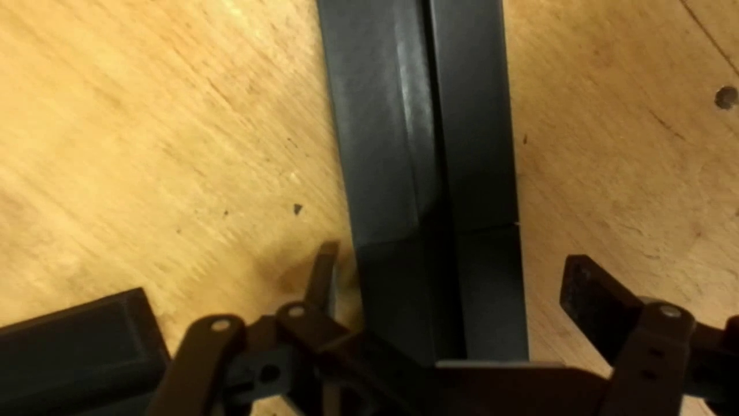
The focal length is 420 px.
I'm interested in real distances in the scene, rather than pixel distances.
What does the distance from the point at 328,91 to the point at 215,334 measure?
0.098 m

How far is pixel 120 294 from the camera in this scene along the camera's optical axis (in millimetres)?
165

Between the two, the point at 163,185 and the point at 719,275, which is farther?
the point at 719,275

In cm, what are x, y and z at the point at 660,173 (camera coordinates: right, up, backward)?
(12.0, 1.5, -17.6)

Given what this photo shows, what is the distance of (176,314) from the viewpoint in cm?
17.3

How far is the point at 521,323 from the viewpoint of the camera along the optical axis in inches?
6.84

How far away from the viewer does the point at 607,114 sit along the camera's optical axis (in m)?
0.170

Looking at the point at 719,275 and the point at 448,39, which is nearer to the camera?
the point at 448,39

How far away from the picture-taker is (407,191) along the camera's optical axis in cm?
16.2

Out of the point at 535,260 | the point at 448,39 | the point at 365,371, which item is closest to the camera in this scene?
the point at 365,371

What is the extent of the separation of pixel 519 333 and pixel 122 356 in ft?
0.512

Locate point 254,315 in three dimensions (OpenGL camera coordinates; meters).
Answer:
(-0.048, -0.043, -0.175)

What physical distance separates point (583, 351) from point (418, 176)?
0.109 m

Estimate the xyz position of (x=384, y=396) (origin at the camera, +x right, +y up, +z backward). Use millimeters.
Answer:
(2, -35, -79)

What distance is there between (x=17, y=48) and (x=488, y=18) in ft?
0.560

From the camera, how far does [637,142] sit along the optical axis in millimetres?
173

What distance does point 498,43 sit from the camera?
156 millimetres

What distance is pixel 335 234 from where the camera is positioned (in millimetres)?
172

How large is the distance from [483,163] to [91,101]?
149 mm

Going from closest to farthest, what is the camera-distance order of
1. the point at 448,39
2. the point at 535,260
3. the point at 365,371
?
the point at 365,371 → the point at 448,39 → the point at 535,260

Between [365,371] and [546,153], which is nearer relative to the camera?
[365,371]

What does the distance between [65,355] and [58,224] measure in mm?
50

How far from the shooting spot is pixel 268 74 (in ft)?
0.523
